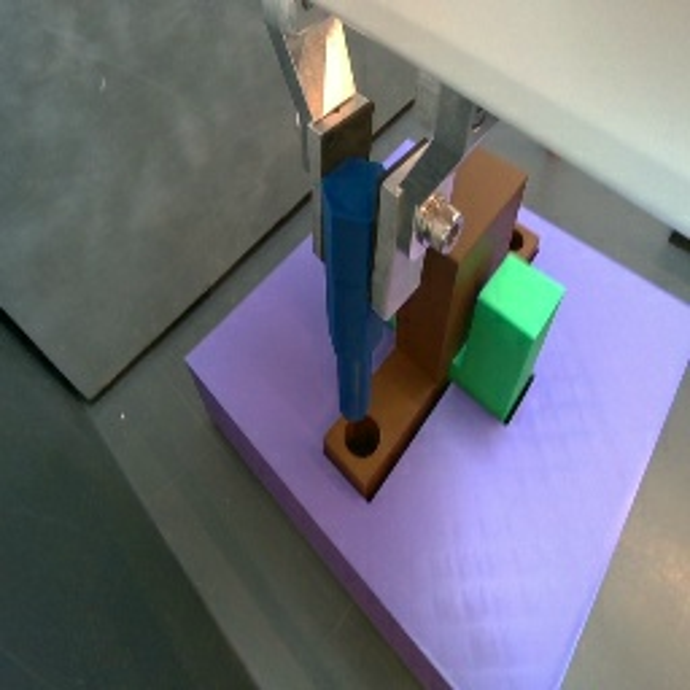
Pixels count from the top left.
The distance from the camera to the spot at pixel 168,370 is 13 in.
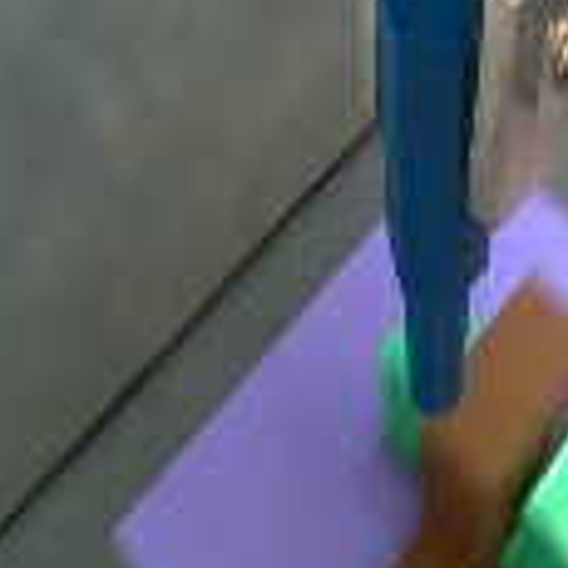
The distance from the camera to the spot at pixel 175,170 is 17 in.
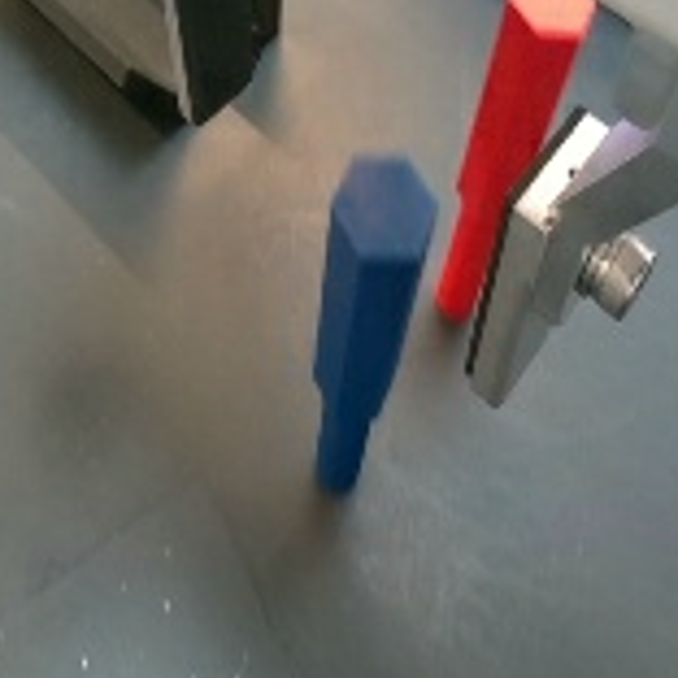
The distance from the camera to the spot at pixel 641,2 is 3 in.
